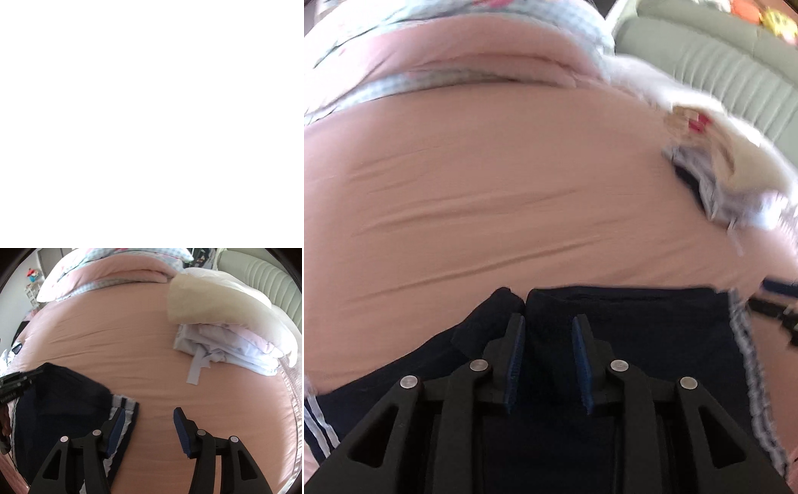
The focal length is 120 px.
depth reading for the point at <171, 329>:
22.1 cm.
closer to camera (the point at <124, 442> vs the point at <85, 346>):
The point at <124, 442>.
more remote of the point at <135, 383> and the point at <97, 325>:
The point at <97, 325>.
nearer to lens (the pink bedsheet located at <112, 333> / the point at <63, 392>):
The point at <63, 392>.
